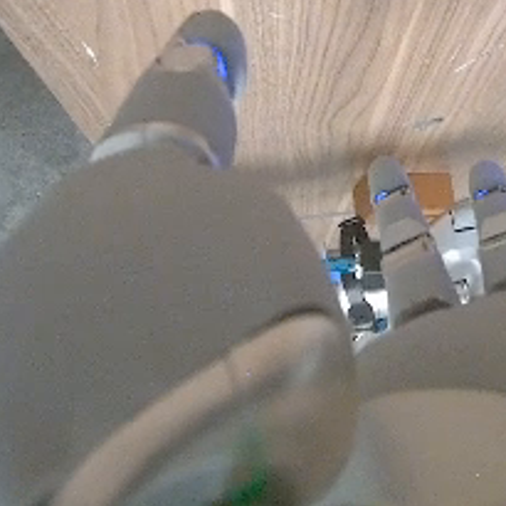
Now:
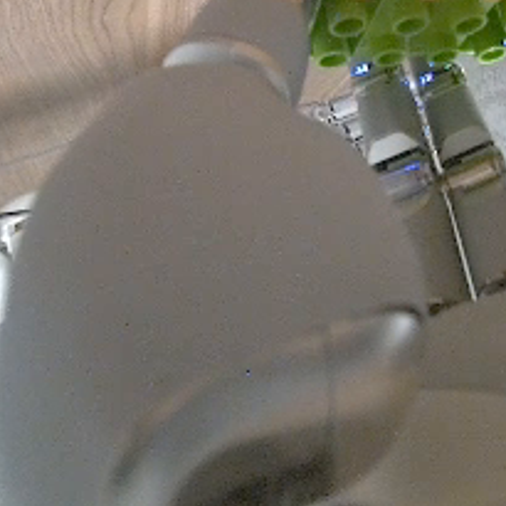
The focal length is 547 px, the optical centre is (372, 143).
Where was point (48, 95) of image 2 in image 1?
[266, 177]
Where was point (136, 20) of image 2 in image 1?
[359, 126]
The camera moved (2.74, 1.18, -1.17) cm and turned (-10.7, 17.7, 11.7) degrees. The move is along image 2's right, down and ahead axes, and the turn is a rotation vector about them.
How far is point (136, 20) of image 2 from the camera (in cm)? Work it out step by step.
Same point in image 1: (359, 126)
Lens distortion: small, but non-square pixels can throw off triangulation
Depth by eye ≈ 42.8 cm
